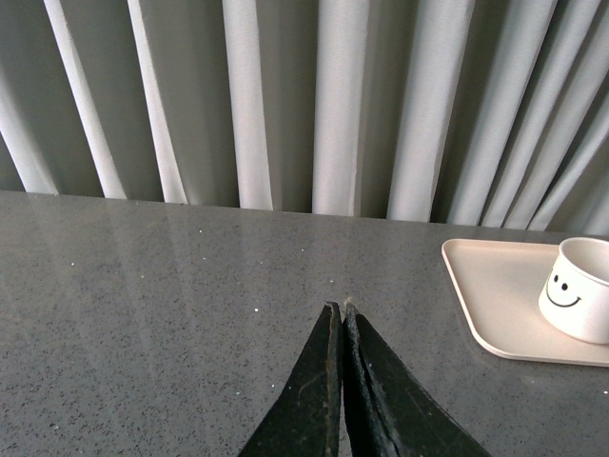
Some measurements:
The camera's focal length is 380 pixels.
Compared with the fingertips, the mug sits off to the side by 28.0 cm to the right.
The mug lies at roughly 40.1 cm from the camera.
